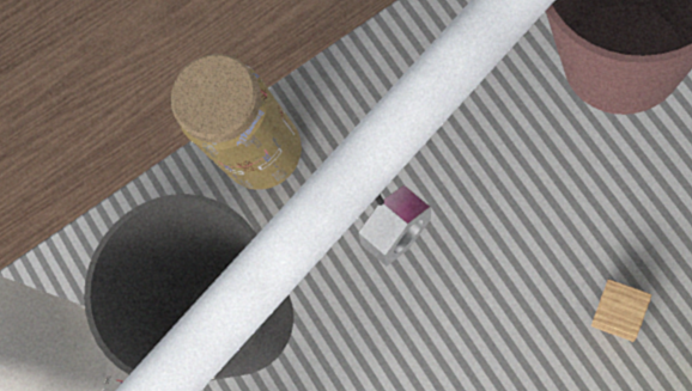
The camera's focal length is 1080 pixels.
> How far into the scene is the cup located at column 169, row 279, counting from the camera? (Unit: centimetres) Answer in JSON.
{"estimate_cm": 57.0}
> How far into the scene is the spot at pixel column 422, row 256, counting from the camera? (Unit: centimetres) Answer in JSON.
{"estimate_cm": 78.6}
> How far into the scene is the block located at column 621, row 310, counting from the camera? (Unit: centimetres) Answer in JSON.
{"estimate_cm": 72.2}
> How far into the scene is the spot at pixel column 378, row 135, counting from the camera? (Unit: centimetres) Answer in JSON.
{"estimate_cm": 43.4}
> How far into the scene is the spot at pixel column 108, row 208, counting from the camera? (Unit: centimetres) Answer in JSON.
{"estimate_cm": 83.9}
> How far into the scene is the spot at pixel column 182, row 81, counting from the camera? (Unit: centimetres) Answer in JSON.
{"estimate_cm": 70.8}
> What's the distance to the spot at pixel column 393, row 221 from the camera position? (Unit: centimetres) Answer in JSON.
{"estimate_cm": 49.9}
